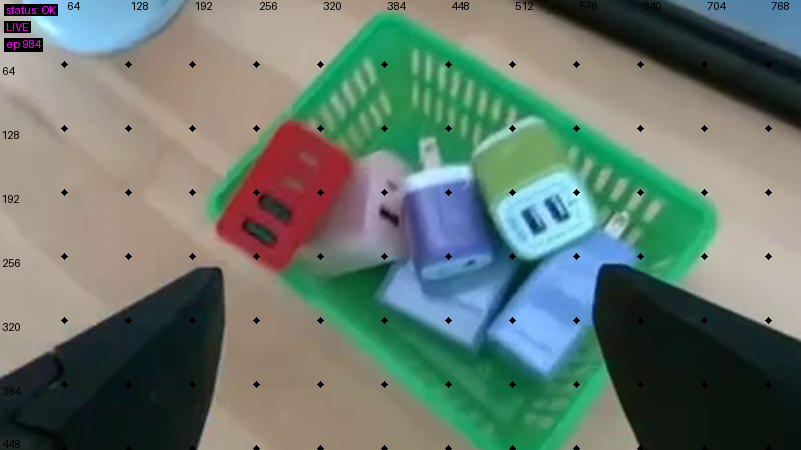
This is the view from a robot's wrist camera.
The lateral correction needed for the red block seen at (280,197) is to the left.
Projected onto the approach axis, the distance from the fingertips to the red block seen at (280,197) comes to 0.110 m.
